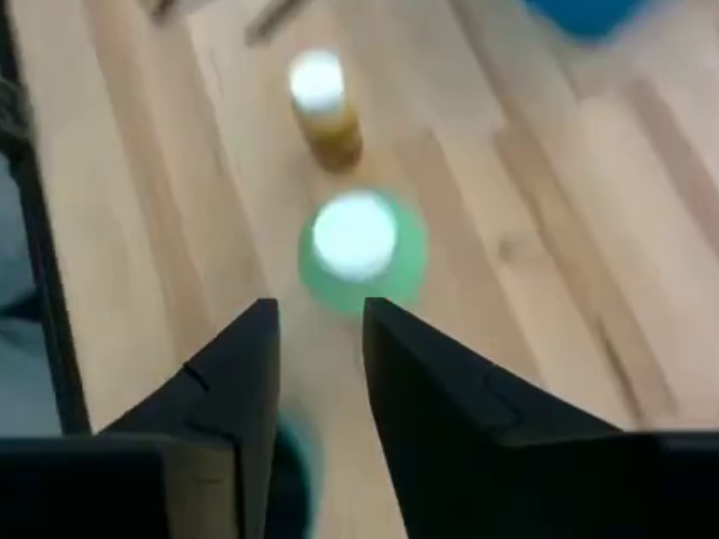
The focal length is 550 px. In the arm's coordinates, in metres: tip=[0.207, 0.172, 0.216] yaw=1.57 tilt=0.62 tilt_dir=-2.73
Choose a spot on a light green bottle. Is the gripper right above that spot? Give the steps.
Light green bottle: pixel (360, 254)
Where the gripper would land: (404, 338)
Gap right in the picture ≈ -0.004 m
Gap up in the picture ≈ 0.025 m
Picture right, in the arm's axes = (cos(yaw), sin(yaw)) = (cos(1.57), sin(1.57)) = (0.001, 1.000)
Picture up, in the arm's axes = (-sin(yaw), cos(yaw)) = (-1.000, 0.001)
Move = gap right × picture right + gap up × picture up = -0.004 × (0.001, 1.000) + 0.025 × (-1.000, 0.001) = (-0.025, -0.004) m
Goal = tip + move = (0.207, 0.172) + (-0.025, -0.004) = (0.182, 0.168) m
Length of the move = √((-0.025)² + (-0.004)²) = 0.025 m
Lined up (within 0.02 m)? 0.025 ≥ 0.02, so no
